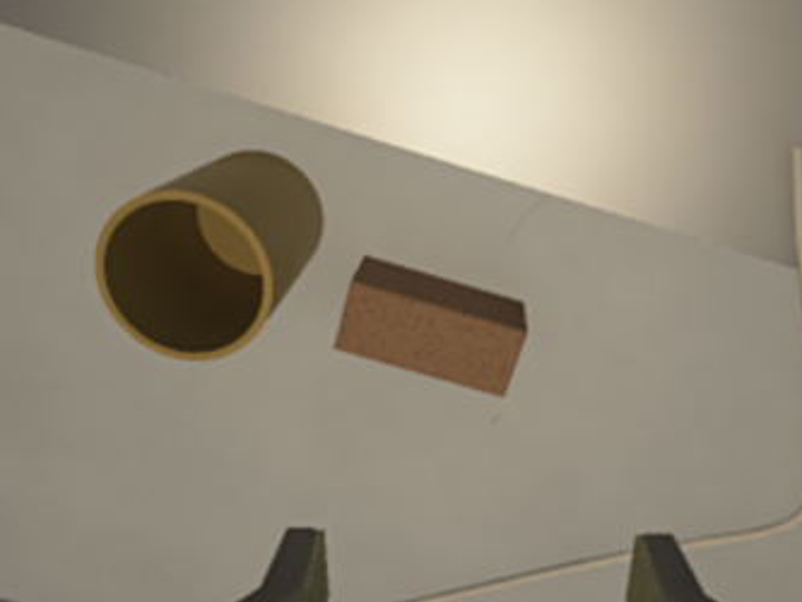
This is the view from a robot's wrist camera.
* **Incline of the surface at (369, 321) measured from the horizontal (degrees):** 0
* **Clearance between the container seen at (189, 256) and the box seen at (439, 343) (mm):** 17
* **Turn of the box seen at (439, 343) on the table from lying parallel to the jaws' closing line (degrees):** 16
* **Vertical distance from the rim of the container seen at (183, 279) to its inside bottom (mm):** 71
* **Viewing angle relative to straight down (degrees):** 21
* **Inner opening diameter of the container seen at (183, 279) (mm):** 45
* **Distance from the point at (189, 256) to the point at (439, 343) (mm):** 94
